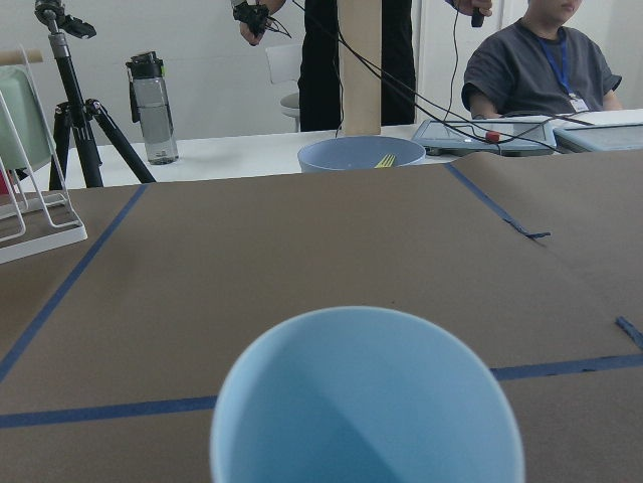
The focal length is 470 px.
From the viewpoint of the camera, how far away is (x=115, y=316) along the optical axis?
0.345 metres

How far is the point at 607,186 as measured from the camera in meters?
0.532

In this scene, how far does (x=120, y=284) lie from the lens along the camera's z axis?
15.21 inches

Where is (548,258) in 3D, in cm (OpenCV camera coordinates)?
(19.1, 1.2, 39.4)

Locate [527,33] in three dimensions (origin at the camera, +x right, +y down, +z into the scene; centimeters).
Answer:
(70.4, -71.9, 159.2)

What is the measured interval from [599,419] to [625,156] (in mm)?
511

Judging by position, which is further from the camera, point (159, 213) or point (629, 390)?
point (159, 213)

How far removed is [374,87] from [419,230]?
0.774 meters

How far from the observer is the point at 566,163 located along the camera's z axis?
2.006 feet

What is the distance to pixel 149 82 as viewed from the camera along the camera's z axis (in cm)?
96.1

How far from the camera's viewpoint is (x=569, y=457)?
22.3 centimetres

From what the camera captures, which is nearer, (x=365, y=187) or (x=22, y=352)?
(x=22, y=352)

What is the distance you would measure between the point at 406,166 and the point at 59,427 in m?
0.496

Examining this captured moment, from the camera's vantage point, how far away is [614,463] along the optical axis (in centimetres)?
21.8

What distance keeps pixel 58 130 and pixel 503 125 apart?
3.021 ft

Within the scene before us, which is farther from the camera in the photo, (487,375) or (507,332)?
(507,332)

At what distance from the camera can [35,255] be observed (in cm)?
44.0

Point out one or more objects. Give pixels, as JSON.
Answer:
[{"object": "light blue cup", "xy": [366, 404]}]
